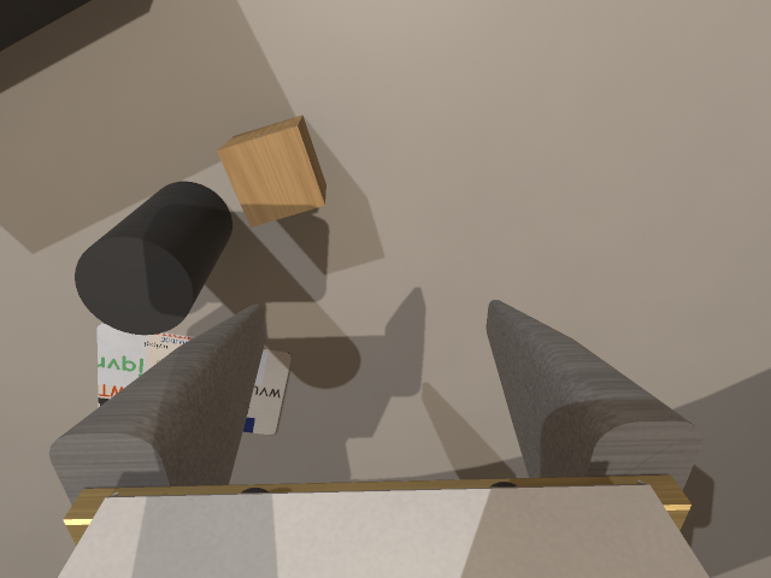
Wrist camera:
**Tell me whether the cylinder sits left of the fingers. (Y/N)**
Y.

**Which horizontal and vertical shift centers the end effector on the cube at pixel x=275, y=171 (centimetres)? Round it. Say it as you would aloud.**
Left by three centimetres, then up by three centimetres.

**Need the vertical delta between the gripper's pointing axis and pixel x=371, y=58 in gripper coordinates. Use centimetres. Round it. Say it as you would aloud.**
Up by six centimetres.

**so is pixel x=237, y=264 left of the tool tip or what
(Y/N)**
Y.

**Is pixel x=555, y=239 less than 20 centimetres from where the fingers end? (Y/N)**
Y.

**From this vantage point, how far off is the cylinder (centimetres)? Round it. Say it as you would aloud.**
Thirteen centimetres.

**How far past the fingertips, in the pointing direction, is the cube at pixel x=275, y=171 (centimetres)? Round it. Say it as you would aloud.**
Four centimetres.

